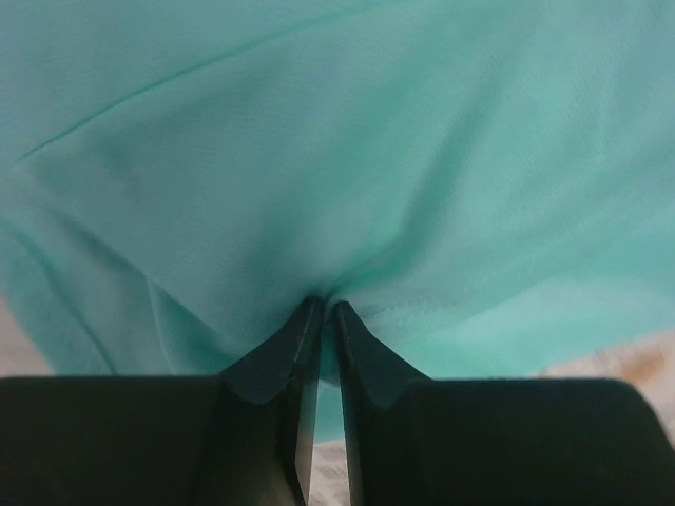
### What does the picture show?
Two dark gripper fingers are pinching a piece of teal cloth that lies over a pale, blurry surface.

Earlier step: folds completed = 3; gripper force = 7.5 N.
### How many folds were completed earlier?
3 folds were completed earlier.

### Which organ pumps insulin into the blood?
The pancreas.

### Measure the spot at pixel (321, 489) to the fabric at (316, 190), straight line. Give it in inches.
6.5 inches

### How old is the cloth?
I can't tell its age from the photo.

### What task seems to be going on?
Grasping or handling a cloth, perhaps to fold it.

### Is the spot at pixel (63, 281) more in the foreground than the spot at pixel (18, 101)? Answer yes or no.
no

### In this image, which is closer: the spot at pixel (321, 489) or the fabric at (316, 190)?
the fabric at (316, 190)

